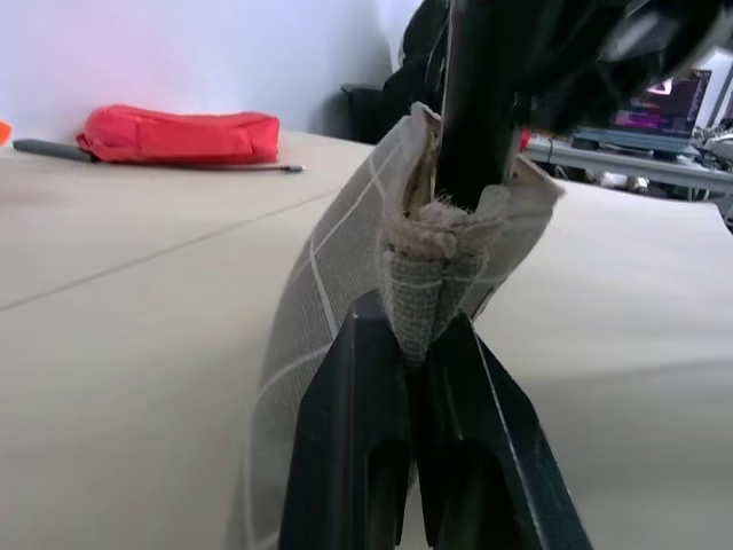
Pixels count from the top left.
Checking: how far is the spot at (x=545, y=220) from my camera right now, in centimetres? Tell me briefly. The spot at (x=545, y=220) appears at a camera distance of 9.0 cm.
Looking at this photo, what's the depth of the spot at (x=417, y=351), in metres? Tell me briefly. The distance from the camera to the spot at (x=417, y=351) is 0.067 m.
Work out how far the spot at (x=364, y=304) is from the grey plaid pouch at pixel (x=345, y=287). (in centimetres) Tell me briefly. From the spot at (x=364, y=304) to the grey plaid pouch at pixel (x=345, y=287) it is 3.8 cm.
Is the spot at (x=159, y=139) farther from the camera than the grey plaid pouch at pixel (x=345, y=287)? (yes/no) Yes
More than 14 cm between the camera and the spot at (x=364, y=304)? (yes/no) No
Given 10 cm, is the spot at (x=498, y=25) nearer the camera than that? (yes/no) Yes
